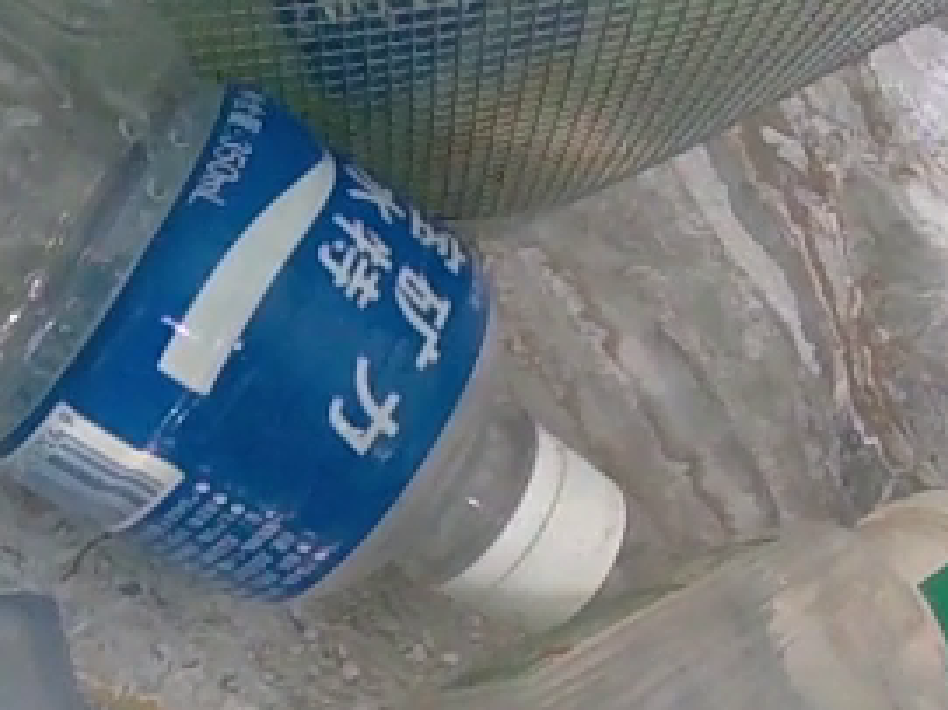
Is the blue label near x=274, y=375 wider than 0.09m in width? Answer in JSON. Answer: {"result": false}
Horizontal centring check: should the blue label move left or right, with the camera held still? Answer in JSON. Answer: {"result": "right"}
